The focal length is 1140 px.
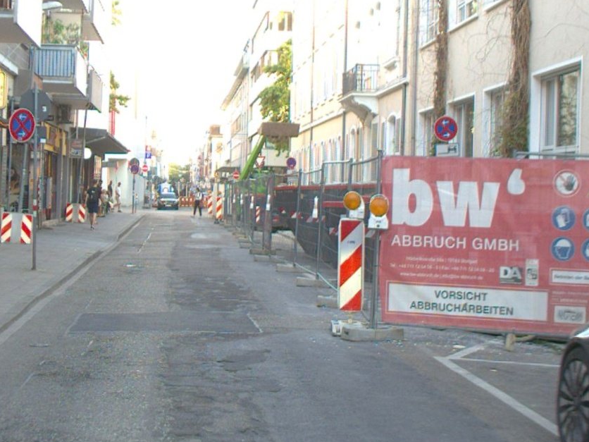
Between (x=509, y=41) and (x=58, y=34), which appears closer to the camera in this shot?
(x=509, y=41)

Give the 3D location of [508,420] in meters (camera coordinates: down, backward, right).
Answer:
(1.37, -8.41, 1.54)

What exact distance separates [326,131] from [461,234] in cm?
4251

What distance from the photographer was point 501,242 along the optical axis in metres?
12.4

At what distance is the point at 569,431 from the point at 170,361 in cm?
446

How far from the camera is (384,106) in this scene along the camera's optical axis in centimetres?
3922

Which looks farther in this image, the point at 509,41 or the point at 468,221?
the point at 509,41

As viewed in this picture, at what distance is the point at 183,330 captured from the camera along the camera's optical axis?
1322 centimetres

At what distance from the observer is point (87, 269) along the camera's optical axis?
23544 millimetres

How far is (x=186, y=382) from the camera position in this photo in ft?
31.1

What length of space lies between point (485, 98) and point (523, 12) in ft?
12.2

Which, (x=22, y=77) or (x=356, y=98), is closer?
(x=22, y=77)

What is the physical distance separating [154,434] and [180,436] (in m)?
0.17

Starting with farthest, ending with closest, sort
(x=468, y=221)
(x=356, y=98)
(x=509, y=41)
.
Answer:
(x=356, y=98)
(x=509, y=41)
(x=468, y=221)

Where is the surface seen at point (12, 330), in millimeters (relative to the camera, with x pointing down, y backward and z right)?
(1220, -13154, -3304)

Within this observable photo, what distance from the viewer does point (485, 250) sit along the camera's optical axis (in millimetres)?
12486

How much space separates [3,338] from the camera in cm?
1238

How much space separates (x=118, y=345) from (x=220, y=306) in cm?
425

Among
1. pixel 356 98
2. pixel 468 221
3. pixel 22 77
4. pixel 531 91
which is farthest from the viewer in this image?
pixel 356 98

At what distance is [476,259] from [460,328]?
2.40 feet

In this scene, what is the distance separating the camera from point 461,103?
29.6 metres

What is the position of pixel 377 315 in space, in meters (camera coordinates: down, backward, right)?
(1.00, -12.88, 0.93)

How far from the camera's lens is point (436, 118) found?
30.8 metres
